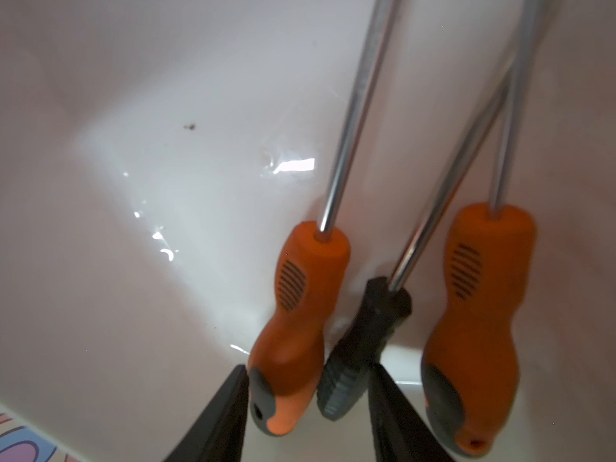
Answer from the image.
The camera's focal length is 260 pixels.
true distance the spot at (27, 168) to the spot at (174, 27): 6 cm
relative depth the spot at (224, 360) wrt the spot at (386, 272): 4 cm
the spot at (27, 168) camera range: 8 cm
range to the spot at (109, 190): 9 cm
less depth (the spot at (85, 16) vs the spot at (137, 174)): The spot at (85, 16)
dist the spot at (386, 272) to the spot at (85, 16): 11 cm
